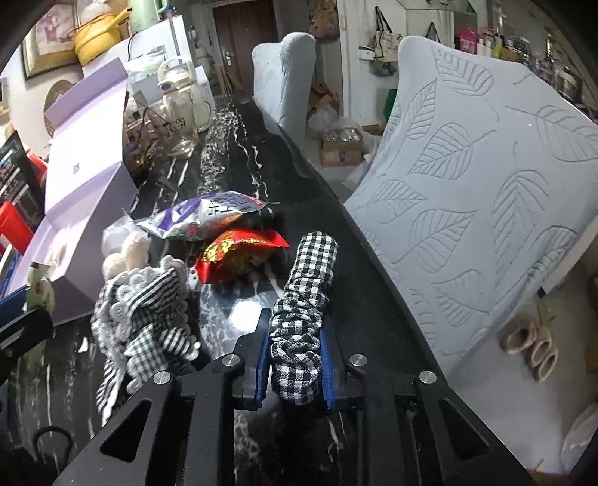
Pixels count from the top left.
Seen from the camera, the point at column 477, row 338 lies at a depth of 0.25 metres.
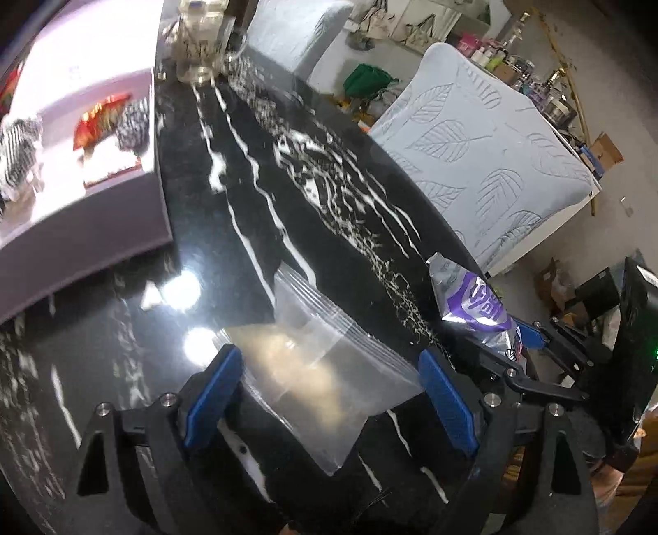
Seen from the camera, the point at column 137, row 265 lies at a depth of 0.12 metres.
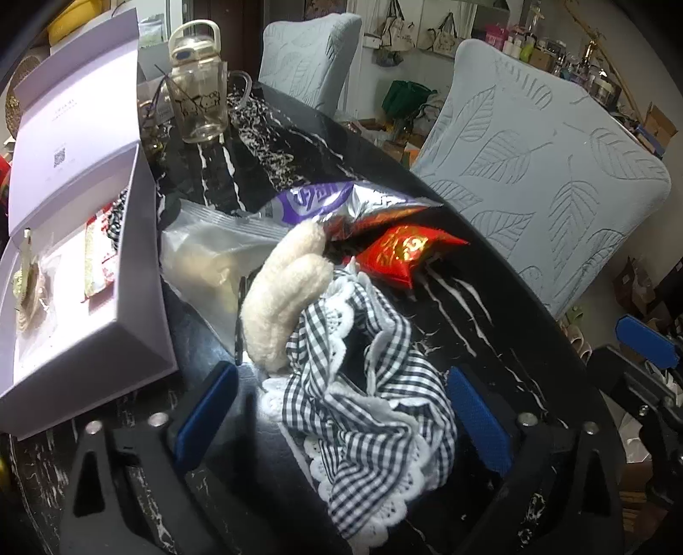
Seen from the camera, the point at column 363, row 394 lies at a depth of 0.08 metres.
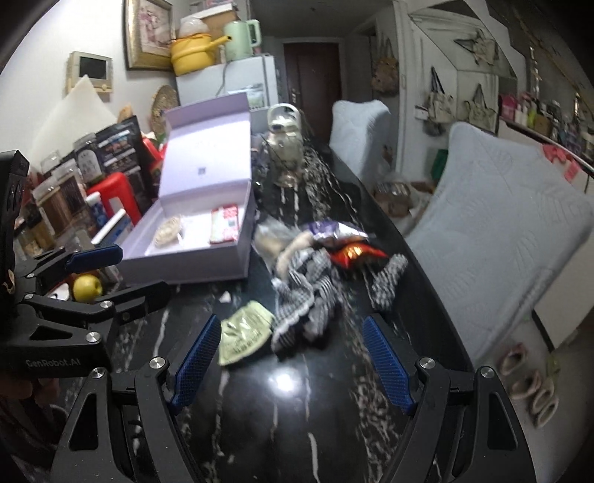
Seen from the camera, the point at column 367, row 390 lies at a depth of 0.18 metres.
